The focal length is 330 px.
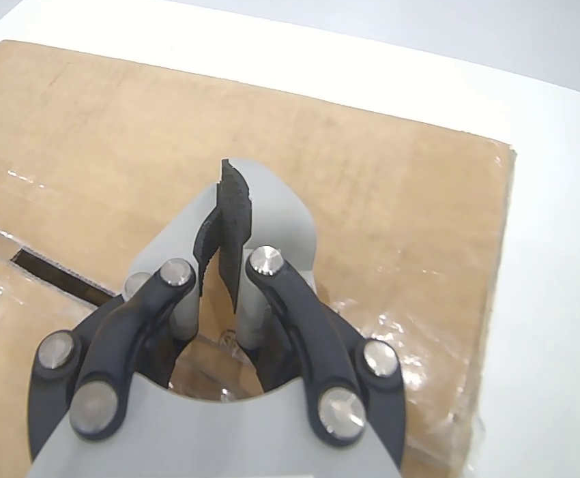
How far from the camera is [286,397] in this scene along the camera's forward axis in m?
0.067

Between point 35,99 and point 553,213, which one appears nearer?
point 35,99

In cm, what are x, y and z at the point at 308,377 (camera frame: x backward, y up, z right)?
(-7.0, -2.7, 0.3)

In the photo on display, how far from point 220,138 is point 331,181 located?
0.175ft

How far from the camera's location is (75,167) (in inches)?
5.45

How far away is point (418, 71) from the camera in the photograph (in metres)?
0.363

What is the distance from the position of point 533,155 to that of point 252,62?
305mm

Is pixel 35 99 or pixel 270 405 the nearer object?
pixel 270 405

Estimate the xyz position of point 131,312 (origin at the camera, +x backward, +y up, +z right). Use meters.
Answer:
(-0.073, -0.018, -0.037)

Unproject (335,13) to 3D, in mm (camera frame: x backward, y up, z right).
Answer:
(-1250, 905, 194)

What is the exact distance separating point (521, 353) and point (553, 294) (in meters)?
0.055

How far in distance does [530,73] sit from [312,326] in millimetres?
1449

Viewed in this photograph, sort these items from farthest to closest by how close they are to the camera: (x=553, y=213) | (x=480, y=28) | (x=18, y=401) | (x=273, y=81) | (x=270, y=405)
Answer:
(x=480, y=28) → (x=273, y=81) → (x=553, y=213) → (x=18, y=401) → (x=270, y=405)

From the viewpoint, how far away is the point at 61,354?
6.5 cm

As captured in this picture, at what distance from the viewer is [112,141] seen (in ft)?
0.470

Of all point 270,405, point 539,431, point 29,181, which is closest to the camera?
point 270,405

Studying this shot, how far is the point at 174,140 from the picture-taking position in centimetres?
14.3

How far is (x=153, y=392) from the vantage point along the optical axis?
6.3cm

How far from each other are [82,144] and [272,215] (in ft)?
0.375

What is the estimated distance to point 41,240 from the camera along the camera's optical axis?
0.126 m

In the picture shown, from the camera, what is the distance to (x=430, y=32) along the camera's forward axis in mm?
1206

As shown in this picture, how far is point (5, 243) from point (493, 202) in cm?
20.3

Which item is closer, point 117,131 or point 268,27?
point 117,131
